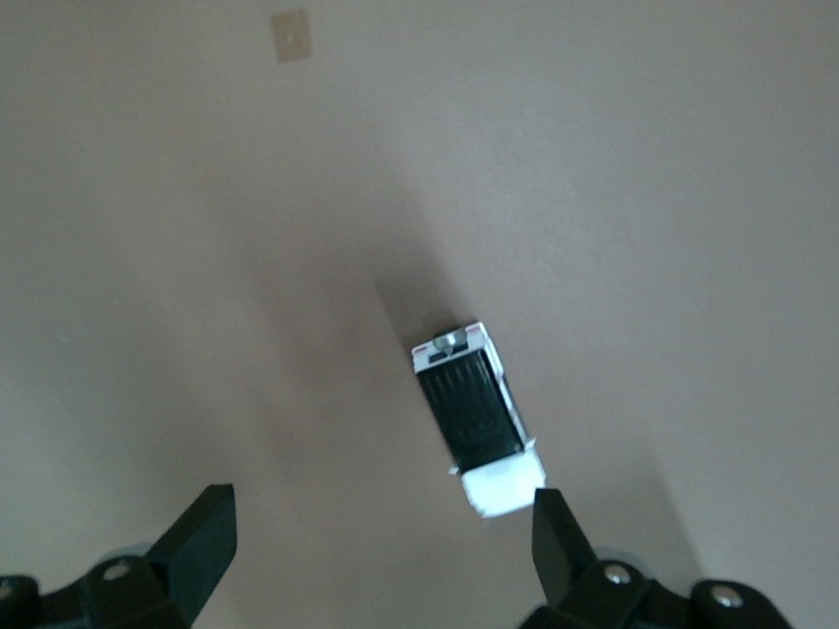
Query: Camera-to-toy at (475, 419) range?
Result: roughly 0.296 m
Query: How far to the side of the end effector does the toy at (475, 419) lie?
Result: right 0.043 m
